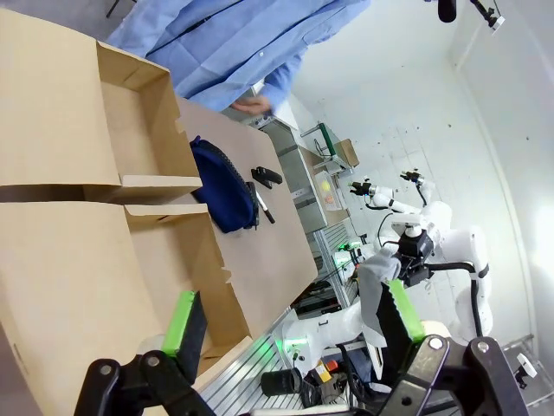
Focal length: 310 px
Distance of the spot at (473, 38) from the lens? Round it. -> Its depth is about 239 cm.
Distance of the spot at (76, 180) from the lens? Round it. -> Its depth is about 29 cm.
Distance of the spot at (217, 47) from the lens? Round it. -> Its depth is about 68 cm.
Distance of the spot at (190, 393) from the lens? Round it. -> Its depth is about 8 cm.
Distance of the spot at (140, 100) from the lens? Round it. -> Its depth is about 57 cm.
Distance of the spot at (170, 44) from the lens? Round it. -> Its depth is about 67 cm.
